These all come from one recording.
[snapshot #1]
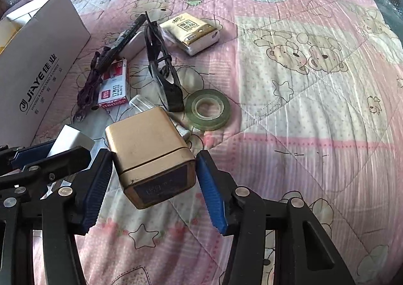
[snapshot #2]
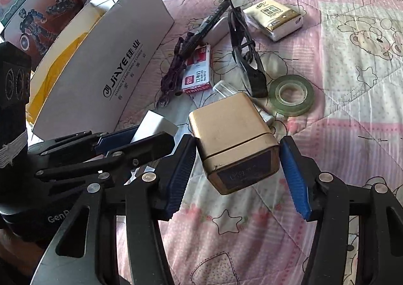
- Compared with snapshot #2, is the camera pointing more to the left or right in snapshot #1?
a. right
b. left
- a
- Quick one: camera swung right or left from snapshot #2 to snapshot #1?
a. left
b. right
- b
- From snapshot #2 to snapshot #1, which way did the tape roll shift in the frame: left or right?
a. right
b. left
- b
